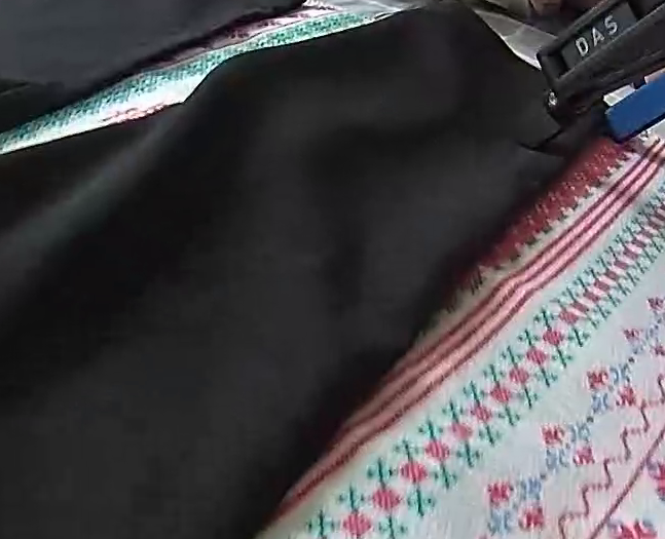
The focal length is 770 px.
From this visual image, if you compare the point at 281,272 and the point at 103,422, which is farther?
the point at 281,272

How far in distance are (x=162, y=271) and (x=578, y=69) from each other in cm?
16.1

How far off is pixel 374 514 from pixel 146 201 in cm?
10.9

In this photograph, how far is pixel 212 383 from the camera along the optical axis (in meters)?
0.168

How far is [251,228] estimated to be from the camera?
0.719 feet

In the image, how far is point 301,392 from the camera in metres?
0.168

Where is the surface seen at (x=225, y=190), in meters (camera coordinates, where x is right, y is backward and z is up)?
(-0.031, -0.228, 0.024)

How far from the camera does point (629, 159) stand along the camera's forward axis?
300 mm

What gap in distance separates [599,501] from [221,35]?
0.925ft

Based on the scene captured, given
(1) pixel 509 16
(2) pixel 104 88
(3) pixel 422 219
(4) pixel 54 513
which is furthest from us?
(1) pixel 509 16

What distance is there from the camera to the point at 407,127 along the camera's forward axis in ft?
0.900

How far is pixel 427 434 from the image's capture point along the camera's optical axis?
17.4cm

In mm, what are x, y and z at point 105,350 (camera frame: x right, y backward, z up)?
(-52, -171, -18)

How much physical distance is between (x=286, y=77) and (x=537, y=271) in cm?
11.5

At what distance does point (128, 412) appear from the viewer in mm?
158

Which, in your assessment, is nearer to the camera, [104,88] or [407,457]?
[407,457]

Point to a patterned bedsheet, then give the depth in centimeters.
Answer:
(592, 419), 18.1 centimeters

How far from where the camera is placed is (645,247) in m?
0.246
